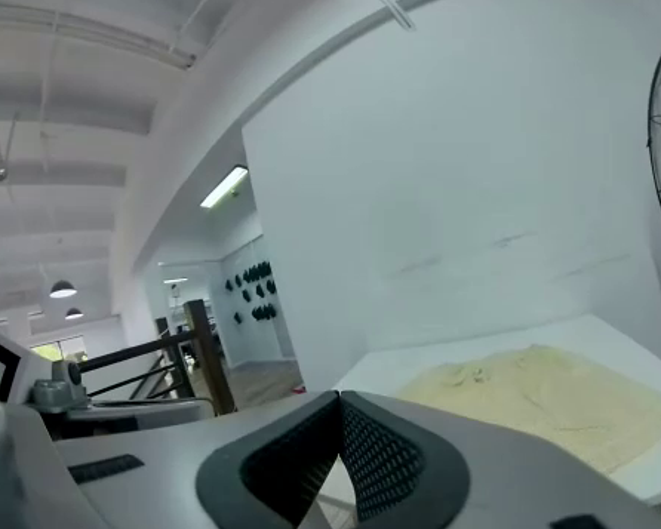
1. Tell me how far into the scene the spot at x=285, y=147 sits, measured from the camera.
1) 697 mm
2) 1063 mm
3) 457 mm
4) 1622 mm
2) 1063 mm
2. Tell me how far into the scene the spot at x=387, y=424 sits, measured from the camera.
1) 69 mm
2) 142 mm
1) 69 mm
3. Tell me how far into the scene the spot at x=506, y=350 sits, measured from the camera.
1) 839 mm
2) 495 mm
2) 495 mm
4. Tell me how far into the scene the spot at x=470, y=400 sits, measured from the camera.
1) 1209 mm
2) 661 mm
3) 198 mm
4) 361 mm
4) 361 mm
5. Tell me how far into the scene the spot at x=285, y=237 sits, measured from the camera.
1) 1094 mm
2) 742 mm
1) 1094 mm
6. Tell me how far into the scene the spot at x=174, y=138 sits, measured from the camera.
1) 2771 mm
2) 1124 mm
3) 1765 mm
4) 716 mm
3) 1765 mm
